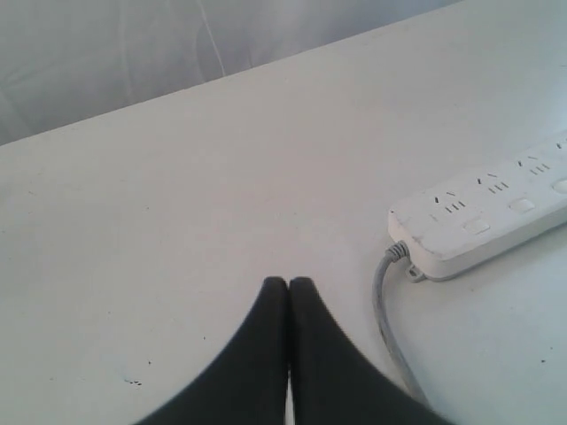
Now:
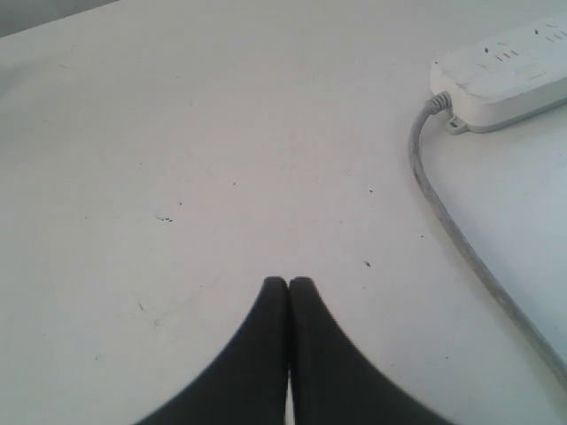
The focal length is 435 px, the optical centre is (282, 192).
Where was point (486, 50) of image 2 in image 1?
[437, 200]
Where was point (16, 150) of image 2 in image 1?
out of view
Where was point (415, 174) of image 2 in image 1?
[381, 330]
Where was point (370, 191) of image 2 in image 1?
hidden
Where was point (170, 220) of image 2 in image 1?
[139, 383]
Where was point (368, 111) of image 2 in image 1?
[333, 252]
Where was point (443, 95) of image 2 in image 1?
[400, 244]
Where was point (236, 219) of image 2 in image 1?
hidden
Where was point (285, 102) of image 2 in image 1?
[254, 240]
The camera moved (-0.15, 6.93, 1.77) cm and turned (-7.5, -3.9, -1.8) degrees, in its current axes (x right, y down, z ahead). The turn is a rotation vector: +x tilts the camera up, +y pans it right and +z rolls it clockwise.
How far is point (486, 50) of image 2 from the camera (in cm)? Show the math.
Match in image 1: (437, 200)
Lens distortion: small
Corrected for the turn = (437, 200) rotated by (7.5, 3.9, 1.8) degrees = (473, 148)
Disparity in y = 148 - 50 = 98 px
Pixels from centre = 148 - 192 = -44 px
Depth = (focal length * move down - pixels from centre * move ahead) / disparity = (435 * 6.93 - (-44) * 1.77) / 98 = (3014.55 - (-77.88)) / 98 = 3092.43 / 98 = 31.6 cm
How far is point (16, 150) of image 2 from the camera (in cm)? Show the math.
Match in image 1: out of view, so can't triangulate
Estimated depth: about 41.0 cm
